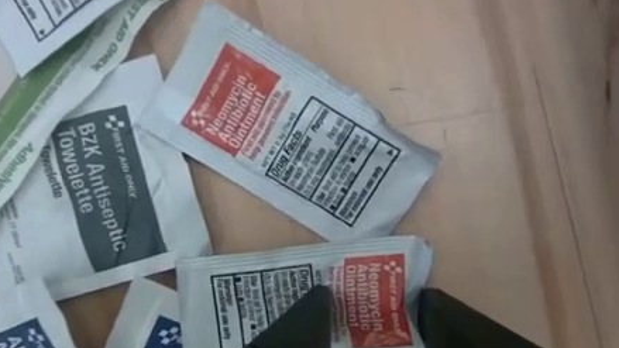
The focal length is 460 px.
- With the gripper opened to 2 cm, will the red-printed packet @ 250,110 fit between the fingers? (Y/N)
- N
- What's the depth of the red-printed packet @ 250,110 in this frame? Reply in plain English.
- It's roughly 10.5 cm from the lens.
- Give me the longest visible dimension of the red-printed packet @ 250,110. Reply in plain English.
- Estimated 6.3 cm.
